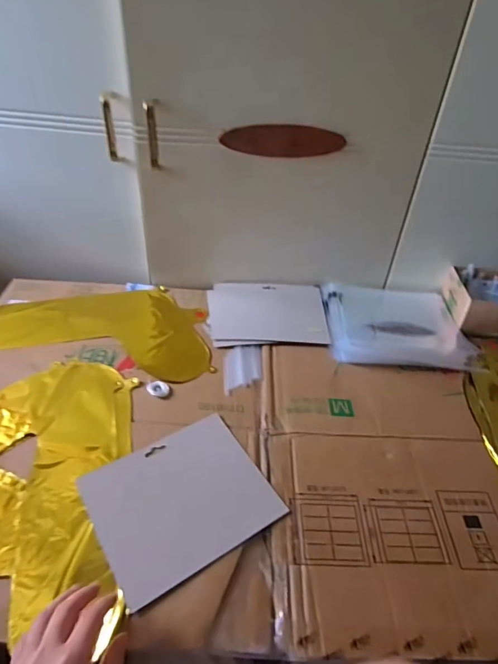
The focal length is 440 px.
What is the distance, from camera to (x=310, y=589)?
458mm

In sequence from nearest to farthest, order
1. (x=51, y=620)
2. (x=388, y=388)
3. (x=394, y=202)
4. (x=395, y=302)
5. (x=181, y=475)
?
(x=51, y=620) → (x=181, y=475) → (x=388, y=388) → (x=394, y=202) → (x=395, y=302)

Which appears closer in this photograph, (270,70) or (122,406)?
(122,406)

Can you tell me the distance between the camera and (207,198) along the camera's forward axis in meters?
0.746

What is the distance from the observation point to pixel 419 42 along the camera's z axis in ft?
2.048

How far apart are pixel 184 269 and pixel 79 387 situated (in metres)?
0.303

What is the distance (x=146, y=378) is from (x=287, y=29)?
562 millimetres

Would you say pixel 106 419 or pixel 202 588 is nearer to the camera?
pixel 202 588

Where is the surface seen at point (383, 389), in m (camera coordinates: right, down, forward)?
(0.208, 0.088, 0.672)

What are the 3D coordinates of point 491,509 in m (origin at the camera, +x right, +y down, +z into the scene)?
(0.300, 0.220, 0.540)

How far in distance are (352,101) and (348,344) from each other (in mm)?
387

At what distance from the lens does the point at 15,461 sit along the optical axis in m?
0.546

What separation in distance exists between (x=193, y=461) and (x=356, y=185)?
536 mm

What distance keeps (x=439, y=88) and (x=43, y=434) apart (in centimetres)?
74.5

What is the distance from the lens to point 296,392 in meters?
0.659

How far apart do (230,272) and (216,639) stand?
59.8 centimetres

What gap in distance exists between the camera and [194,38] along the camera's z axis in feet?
2.094

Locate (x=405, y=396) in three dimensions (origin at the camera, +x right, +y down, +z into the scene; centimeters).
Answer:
(23.8, 9.8, 66.4)

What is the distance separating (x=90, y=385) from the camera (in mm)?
638

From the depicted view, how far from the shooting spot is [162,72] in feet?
2.089

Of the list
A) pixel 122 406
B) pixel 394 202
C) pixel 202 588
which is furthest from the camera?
pixel 394 202

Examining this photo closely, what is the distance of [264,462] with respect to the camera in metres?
0.564

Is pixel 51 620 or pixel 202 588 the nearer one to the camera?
pixel 51 620
